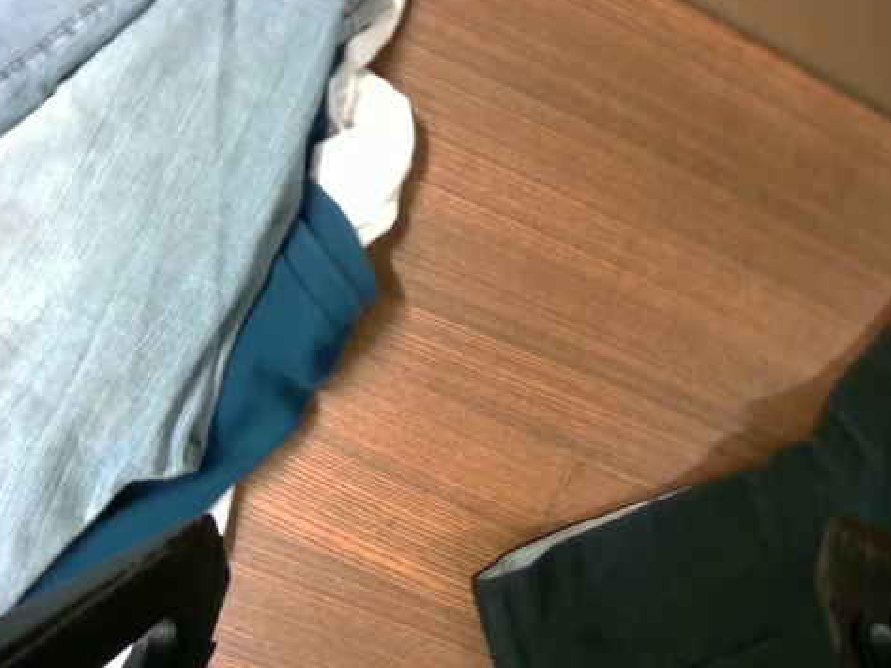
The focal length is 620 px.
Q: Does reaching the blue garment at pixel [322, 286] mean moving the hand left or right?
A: left
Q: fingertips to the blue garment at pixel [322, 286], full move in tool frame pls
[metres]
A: 0.098 left; 0.040 down; 0.204 forward
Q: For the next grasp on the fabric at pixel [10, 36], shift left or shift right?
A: left
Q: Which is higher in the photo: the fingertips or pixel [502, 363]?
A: pixel [502, 363]
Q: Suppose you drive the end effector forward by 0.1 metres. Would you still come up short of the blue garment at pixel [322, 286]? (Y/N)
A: Y
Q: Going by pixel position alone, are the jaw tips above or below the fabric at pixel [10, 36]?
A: below
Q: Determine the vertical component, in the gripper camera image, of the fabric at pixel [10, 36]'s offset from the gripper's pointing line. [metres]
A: 0.069 up
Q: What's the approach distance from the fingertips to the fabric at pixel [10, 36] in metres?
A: 0.251
